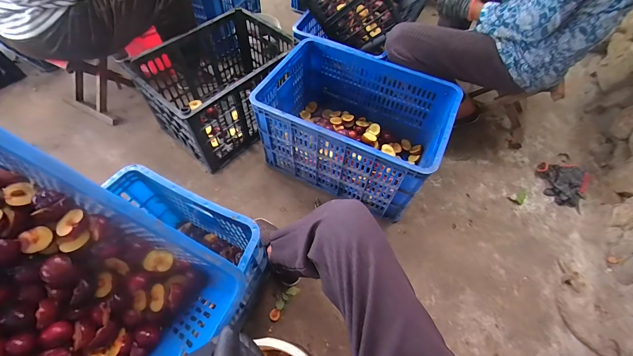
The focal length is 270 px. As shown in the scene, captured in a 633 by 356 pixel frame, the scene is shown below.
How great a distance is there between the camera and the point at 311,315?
2.479 feet

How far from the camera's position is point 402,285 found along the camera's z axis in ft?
1.390

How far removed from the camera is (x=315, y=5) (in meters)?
1.053

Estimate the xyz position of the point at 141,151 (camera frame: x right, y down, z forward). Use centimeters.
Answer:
(-65.6, -10.0, 102.7)

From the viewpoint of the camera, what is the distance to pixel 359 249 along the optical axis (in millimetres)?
408

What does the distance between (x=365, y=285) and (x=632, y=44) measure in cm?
165.1

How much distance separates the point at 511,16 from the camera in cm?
80.9

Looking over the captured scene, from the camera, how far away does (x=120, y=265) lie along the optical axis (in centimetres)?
51.6

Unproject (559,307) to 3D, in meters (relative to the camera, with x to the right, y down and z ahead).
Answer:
(0.678, 0.362, 0.764)

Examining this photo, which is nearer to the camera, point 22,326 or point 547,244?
point 22,326

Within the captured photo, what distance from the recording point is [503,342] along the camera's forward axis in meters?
0.727

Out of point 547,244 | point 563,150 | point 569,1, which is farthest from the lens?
point 563,150

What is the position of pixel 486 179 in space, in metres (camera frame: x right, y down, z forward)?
(0.626, 0.007, 1.009)

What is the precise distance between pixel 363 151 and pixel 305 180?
32.5cm

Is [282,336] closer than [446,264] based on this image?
Yes

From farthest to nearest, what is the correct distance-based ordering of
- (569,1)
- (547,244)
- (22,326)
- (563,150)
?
(563,150), (547,244), (569,1), (22,326)

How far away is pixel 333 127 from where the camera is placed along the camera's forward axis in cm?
101.6

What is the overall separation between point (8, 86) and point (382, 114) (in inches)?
60.91

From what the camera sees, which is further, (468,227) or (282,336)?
(468,227)

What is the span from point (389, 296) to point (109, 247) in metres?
0.485

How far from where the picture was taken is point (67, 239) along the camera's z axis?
46.3 centimetres

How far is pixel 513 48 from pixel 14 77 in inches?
76.04

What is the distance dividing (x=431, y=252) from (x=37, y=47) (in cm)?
133.5
